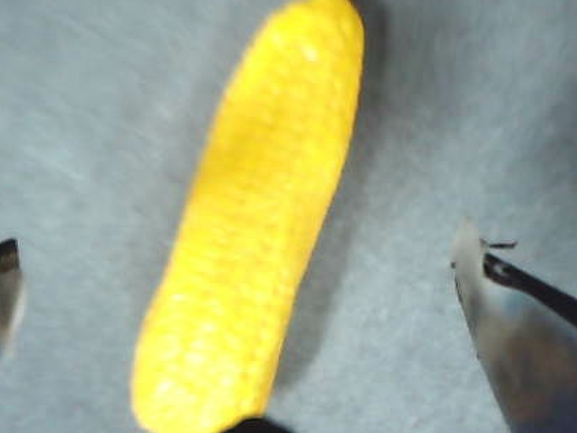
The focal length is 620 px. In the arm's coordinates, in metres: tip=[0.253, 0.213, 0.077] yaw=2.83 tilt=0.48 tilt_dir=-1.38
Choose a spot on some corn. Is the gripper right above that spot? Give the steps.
Corn: at (214, 326)
Where the gripper would land: (272, 241)
Offset right in the image ≈ -0.014 m
Offset up in the image ≈ -0.021 m
Image right, in the arm's axes = (cos(yaw), sin(yaw)) = (cos(2.83), sin(2.83)) = (-0.952, 0.307)
Image up, in the arm's axes = (-sin(yaw), cos(yaw)) = (-0.307, -0.952)
Move = offset right * image right + offset up * image up = -0.014 * (-0.952, 0.307) + (-0.021) * (-0.307, -0.952) = (0.020, 0.016) m
New position = tip + move = (0.253, 0.213) + (0.020, 0.016) = (0.273, 0.229) m
Distance to move = sqrt(0.020^2 + 0.016^2) = 0.026 m
Lined up (within 0.02 m)? 0.026 >= 0.02, so no
